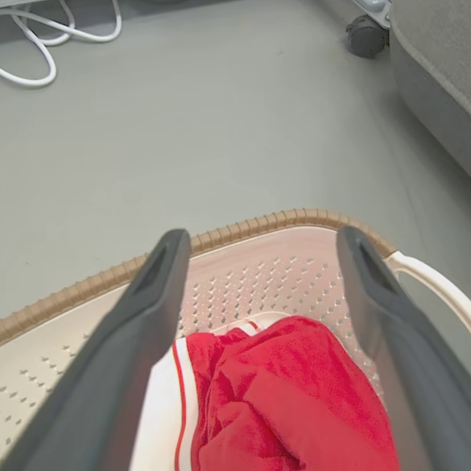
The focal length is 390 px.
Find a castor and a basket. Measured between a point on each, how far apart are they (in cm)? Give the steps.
Castor: at (365, 36), depth ≈ 60.5 cm
Basket: at (26, 316), depth ≈ 19.8 cm
Gap in the image plane ≈ 41.8 cm
Depth gap = 60.5 − 19.8 = 40.7 cm
Distance = √(gap in the image plane² + depth gap²) = √(41.8² + 40.7²) = 58.3 cm
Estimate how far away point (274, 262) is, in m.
0.284
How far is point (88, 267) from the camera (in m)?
0.374
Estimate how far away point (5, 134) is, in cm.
43.3
